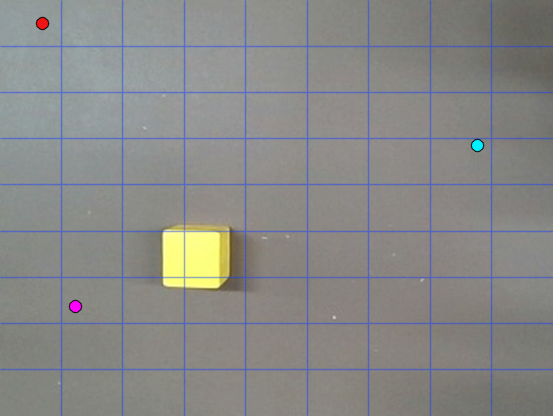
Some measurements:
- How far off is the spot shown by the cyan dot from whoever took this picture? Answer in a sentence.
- The spot shown by the cyan dot is at a depth of 0.531 m.
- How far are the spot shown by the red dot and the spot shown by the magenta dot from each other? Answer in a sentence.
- The distance of the spot shown by the red dot from the spot shown by the magenta dot is about 0.264 m.
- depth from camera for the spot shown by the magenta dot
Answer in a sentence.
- Looking through the camera, the spot shown by the magenta dot is about 0.579 m away.
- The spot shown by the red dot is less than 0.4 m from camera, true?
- nope
